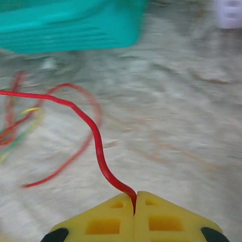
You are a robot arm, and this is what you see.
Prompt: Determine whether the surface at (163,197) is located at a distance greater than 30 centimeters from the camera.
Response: No.

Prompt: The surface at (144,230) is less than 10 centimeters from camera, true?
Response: Yes.

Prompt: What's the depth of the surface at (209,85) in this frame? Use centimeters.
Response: About 19.7 centimeters.

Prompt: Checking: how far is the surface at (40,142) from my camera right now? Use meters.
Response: About 0.268 meters.

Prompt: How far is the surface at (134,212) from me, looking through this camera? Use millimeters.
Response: About 73 millimeters.

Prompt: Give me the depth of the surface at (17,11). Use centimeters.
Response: About 16.7 centimeters.

